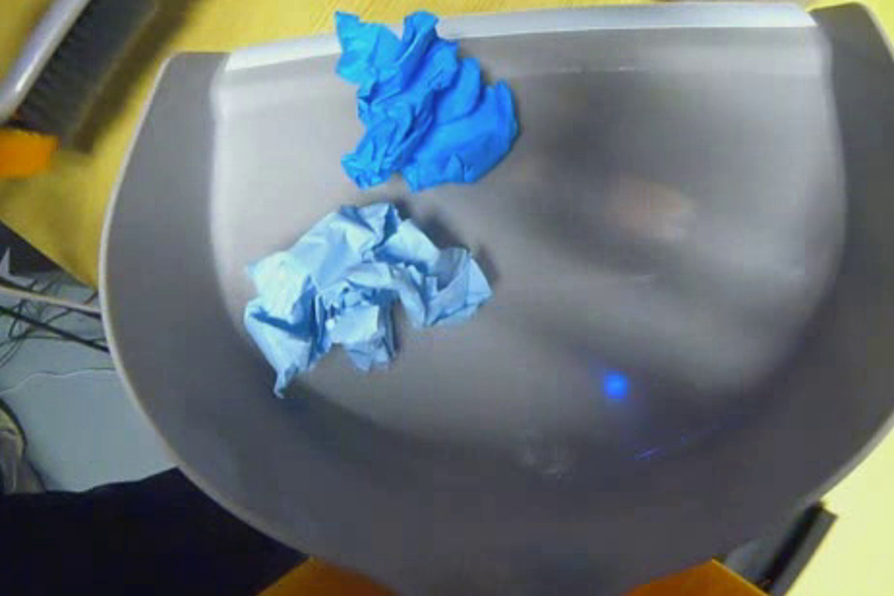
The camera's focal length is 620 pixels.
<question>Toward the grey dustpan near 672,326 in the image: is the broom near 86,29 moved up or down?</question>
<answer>Down.</answer>
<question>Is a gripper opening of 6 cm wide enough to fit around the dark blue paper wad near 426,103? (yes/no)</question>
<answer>Yes.</answer>
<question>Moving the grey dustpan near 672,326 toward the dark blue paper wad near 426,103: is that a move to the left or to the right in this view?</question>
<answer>Left.</answer>
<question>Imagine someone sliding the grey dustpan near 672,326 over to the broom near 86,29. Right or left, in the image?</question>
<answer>Left.</answer>
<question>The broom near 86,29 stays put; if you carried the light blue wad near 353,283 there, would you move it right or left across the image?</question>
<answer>Left.</answer>
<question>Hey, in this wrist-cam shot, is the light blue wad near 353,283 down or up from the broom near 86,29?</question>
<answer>Down.</answer>
